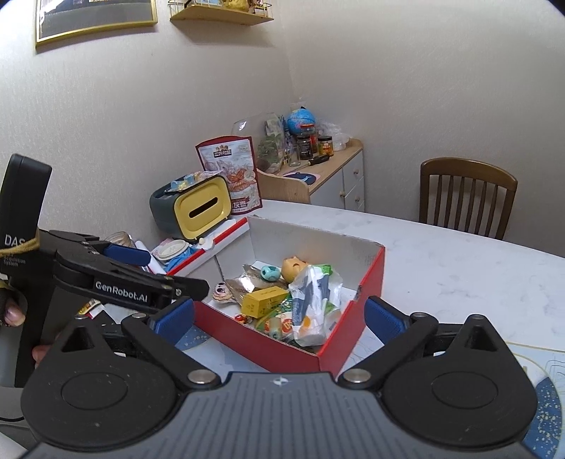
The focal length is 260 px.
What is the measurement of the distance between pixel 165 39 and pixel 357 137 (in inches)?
37.25

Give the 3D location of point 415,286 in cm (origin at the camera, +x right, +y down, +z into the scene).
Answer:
(24.8, 9.4, 42.2)

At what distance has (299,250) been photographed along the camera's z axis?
0.478m

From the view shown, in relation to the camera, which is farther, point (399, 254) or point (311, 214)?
point (311, 214)

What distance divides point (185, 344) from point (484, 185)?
3.907ft

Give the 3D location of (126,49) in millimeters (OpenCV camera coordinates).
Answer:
(-432, -526, 506)

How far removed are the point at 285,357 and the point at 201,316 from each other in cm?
16.1

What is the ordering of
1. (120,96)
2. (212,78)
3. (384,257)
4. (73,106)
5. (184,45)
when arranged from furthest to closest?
(212,78) > (184,45) > (120,96) > (73,106) > (384,257)

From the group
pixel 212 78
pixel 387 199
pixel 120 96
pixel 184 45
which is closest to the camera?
pixel 120 96

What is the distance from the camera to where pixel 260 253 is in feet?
1.800

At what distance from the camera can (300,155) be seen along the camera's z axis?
1.086 metres

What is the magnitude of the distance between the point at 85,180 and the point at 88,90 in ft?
0.796

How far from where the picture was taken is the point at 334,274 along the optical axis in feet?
1.252

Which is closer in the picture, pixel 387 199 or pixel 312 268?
pixel 312 268

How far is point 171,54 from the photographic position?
2.067ft

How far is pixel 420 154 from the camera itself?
1.038 m

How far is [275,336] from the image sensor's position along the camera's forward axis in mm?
341

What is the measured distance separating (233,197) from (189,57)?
1.683 feet

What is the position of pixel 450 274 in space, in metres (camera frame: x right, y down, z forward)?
(0.330, 0.078, 0.421)

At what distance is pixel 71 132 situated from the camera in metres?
0.460

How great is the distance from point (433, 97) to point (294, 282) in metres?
1.027

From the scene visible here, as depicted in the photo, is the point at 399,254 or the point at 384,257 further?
the point at 399,254

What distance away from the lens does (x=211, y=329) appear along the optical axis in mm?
376
